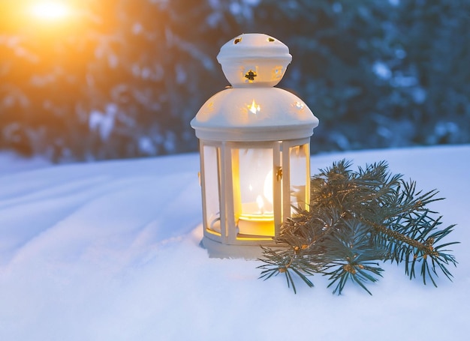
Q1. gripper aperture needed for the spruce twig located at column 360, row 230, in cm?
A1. 11.8 centimetres

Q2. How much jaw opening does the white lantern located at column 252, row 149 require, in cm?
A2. 10.5 centimetres

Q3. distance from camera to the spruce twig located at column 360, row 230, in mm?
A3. 623 millimetres

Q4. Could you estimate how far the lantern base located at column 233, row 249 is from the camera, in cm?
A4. 69.8 centimetres

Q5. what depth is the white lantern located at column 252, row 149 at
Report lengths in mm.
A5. 700 millimetres

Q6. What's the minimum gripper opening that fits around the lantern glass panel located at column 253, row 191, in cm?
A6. 3.9 centimetres

